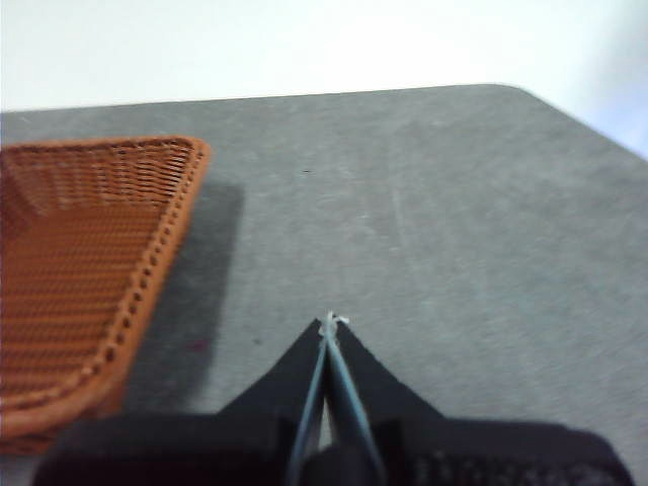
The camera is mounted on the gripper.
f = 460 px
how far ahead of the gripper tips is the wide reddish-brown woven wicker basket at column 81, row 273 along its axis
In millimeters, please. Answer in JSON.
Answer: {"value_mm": 190}
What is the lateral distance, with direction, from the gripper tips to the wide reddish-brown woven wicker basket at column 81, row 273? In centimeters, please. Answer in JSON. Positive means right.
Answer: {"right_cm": -18}
